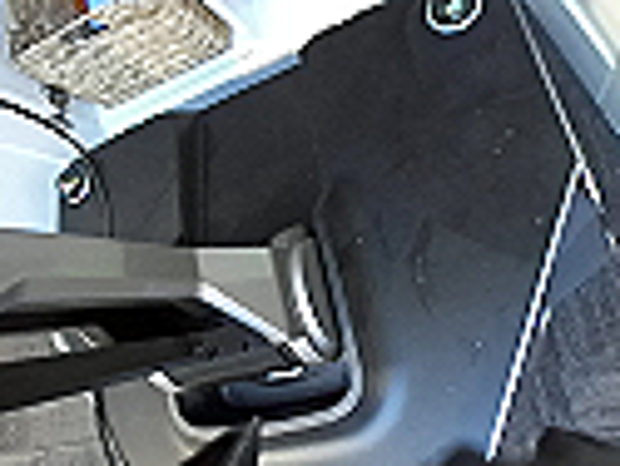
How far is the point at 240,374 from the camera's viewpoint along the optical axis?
401 millimetres

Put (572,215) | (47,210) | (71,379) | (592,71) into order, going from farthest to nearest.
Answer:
(47,210) > (592,71) > (572,215) > (71,379)

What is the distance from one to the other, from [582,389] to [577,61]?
0.426 m

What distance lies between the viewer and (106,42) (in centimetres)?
68.9

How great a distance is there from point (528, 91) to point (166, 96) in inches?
25.94

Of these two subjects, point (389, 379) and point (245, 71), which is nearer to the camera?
point (389, 379)

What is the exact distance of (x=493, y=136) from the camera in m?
0.387

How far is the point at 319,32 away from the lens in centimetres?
50.5

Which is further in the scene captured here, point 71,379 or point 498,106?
point 498,106

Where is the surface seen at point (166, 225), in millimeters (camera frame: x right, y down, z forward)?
(-176, -9, 539)

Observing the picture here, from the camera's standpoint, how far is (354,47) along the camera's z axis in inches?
18.76

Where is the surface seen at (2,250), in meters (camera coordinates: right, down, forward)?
(-0.125, 0.007, 0.179)

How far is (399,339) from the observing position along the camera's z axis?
0.385m

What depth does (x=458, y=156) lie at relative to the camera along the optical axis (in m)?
0.398

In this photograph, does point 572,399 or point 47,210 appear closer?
point 572,399

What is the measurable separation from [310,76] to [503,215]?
266mm

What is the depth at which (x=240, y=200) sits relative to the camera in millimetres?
534

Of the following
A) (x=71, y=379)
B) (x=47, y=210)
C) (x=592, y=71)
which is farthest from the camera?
(x=47, y=210)

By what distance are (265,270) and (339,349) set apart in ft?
0.354

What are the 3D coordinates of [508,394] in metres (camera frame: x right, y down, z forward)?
(0.158, 0.128, 0.337)

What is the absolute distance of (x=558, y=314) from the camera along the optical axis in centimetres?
58.6

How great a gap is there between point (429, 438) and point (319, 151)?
0.296 m

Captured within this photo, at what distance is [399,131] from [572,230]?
181 millimetres
